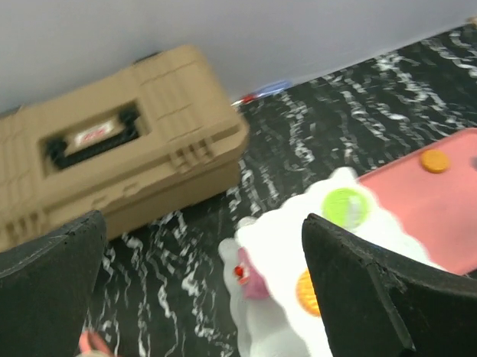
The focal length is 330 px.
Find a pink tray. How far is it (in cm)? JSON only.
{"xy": [472, 226], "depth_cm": 56.7}
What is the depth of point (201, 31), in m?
0.63
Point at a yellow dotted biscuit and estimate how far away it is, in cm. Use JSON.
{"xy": [436, 162], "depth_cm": 62.5}
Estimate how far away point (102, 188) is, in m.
0.48
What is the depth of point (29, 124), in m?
0.53
